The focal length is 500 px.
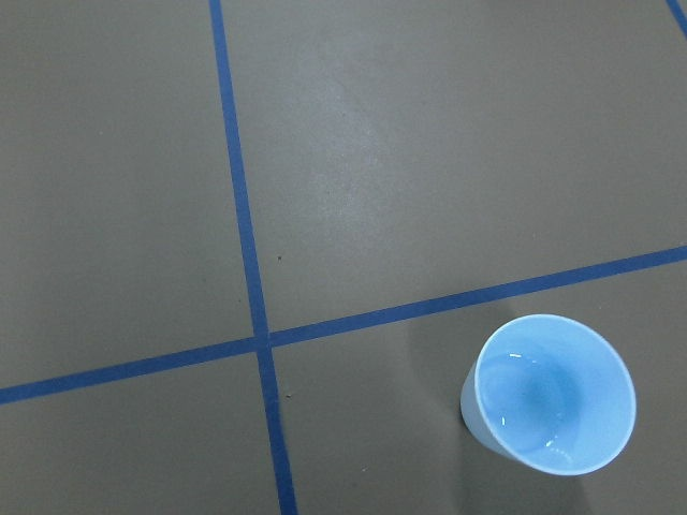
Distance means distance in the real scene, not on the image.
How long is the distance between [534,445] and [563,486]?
3.2cm

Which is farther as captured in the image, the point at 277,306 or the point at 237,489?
the point at 277,306

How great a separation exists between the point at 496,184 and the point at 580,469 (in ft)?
0.69

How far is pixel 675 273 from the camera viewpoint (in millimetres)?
358

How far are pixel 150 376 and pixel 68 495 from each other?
0.09 meters

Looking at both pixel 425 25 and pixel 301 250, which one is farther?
pixel 425 25

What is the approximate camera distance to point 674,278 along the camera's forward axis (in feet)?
1.17

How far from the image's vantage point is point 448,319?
34.6 cm

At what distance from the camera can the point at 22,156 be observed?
0.39 metres

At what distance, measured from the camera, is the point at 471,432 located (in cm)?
31.6

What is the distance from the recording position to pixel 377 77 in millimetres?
413

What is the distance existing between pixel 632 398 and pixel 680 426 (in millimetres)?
107

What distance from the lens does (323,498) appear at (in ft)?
1.01

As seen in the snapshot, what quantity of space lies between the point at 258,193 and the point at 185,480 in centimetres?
20.3

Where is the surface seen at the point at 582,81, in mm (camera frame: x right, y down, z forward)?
(199, -146, 411)

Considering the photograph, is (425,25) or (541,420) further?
(425,25)

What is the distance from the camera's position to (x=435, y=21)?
43.2 cm

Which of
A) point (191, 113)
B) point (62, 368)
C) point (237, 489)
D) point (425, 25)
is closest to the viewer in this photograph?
point (237, 489)

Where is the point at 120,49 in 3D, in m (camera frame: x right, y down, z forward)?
(-0.191, -0.176, 0.423)

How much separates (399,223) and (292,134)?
11.3 centimetres

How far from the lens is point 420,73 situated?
0.41 meters

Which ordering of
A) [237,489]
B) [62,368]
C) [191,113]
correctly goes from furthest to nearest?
[191,113] > [62,368] > [237,489]

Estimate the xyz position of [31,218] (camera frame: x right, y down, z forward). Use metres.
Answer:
(-0.235, -0.028, 0.372)
